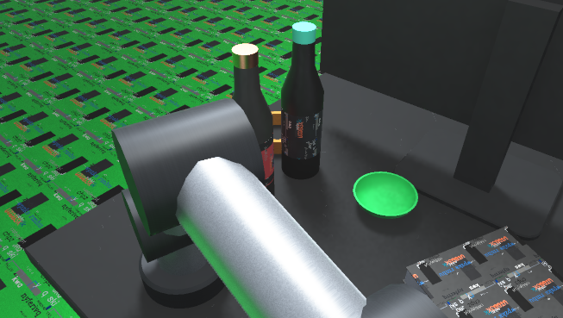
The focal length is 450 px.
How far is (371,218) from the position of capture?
24.47 inches

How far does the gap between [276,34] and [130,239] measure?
7.400ft

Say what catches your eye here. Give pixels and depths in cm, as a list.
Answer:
- bottle (302,108): 60.5 cm
- monitor (539,77): 54.5 cm
- bowl (385,195): 65.2 cm

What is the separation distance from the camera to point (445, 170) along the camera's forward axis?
0.69 meters

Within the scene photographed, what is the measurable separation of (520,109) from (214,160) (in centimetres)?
43.1

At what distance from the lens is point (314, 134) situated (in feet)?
2.09

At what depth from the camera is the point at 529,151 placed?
737 mm

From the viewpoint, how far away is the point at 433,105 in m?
0.66

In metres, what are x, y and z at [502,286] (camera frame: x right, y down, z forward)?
(0.252, 0.146, 0.502)

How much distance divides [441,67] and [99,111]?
5.727ft

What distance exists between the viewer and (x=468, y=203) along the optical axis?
62.8 centimetres

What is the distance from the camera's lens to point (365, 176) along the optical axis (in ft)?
2.15

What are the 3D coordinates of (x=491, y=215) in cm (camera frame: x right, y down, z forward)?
(29.0, 7.9, 60.9)

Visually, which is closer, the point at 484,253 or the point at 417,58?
the point at 484,253

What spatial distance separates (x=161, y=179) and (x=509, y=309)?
40.4 centimetres

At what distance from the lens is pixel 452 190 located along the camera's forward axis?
0.65 metres
